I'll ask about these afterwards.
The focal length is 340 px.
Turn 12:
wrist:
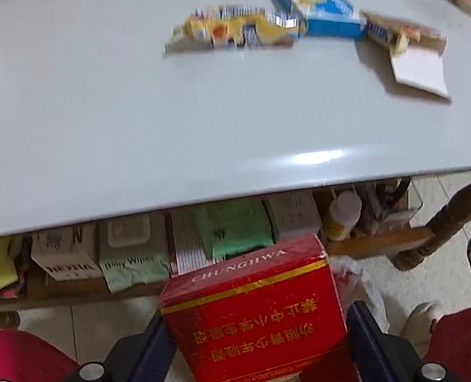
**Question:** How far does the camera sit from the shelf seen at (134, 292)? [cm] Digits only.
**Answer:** 49.3

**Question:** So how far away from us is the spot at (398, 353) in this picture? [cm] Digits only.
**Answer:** 7.7

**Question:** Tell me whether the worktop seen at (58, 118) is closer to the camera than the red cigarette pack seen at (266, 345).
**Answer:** nope

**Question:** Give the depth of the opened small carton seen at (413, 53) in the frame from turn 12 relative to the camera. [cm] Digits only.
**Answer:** 22.2

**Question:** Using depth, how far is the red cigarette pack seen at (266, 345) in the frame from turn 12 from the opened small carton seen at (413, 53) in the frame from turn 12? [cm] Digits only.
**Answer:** 24.2

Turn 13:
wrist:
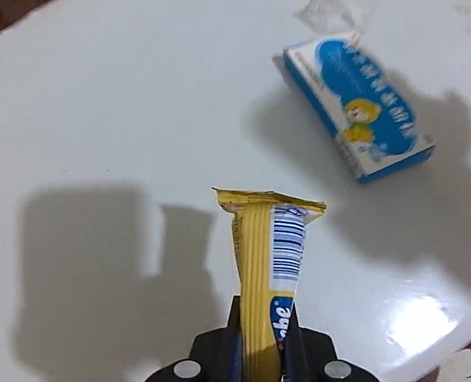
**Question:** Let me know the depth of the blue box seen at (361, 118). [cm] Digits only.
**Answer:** 20.4

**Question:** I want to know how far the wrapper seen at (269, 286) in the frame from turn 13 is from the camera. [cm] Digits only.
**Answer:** 9.9

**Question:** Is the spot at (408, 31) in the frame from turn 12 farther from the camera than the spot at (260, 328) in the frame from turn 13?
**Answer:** yep

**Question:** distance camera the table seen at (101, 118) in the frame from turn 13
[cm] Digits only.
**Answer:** 24.9

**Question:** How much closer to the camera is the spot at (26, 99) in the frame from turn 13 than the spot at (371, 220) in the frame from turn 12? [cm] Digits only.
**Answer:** 25.3

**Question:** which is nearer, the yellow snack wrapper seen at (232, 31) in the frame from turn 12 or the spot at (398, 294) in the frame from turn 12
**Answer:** yellow snack wrapper seen at (232, 31) in the frame from turn 12

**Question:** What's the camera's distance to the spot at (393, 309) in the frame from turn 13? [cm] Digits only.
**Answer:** 19.1

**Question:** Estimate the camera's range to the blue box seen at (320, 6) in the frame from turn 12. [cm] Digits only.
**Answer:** 25.6

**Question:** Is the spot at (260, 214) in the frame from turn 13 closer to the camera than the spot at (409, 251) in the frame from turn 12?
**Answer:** yep

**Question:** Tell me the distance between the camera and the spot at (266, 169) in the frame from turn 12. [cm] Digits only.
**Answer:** 18.8

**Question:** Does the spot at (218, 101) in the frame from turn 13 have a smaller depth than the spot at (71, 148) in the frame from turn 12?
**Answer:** nope

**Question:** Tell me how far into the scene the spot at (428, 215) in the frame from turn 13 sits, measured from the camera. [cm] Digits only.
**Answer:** 20.5

